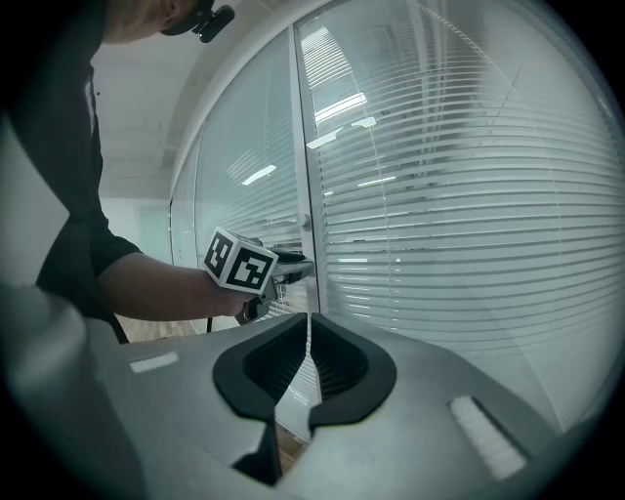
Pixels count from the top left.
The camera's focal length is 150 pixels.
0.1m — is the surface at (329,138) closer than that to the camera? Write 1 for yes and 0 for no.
0

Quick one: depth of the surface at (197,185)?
0.783m

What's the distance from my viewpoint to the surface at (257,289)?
0.195m

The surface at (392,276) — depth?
0.239m

